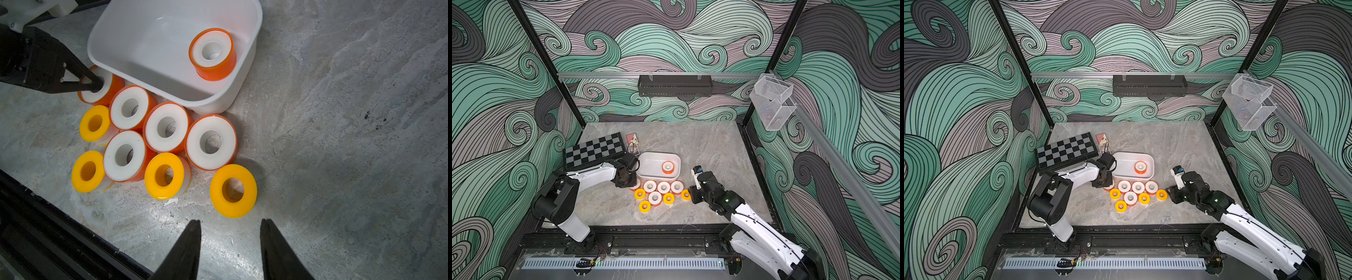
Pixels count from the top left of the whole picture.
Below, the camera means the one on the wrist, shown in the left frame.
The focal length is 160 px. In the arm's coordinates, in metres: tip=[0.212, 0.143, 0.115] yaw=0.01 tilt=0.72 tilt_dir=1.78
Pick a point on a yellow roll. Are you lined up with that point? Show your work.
Yellow roll: at (233, 190)
Going straight down, the gripper lands at: (240, 205)
Offset right in the picture ≈ -0.012 m
Offset up in the picture ≈ 0.013 m
Picture right, in the arm's axes = (cos(yaw), sin(yaw)) = (cos(0.01), sin(0.01)) = (1.000, 0.010)
Picture up, in the arm's axes = (-sin(yaw), cos(yaw)) = (-0.010, 1.000)
Move = offset right × picture right + offset up × picture up = -0.012 × (1.000, 0.010) + 0.013 × (-0.010, 1.000) = (-0.012, 0.013) m
Target = tip + move = (0.212, 0.143) + (-0.012, 0.013) = (0.200, 0.156) m
Distance to move = √((-0.012)² + 0.013²) = 0.018 m
Lined up (within 0.02 m)? 0.018 < 0.02, so yes
